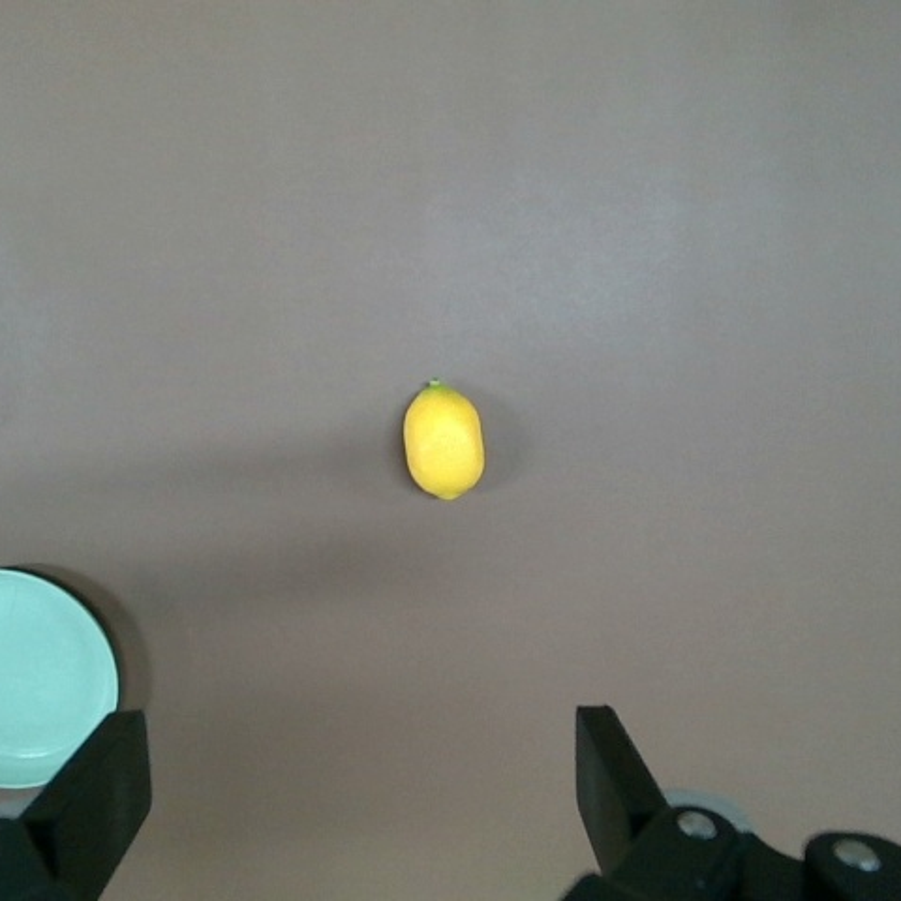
[request] relative to the green plate located at (4, 676), is the lemon located at (442, 430) left or right in the picture?
[reply] Right
[request] The lemon located at (442, 430) remains still. In the picture, must the green plate located at (4, 676) travel down or up to get to it?
[reply] Up
[request] Is the width of the lemon located at (442, 430) greater than 0.035 m? (Y/N)
[reply] Y
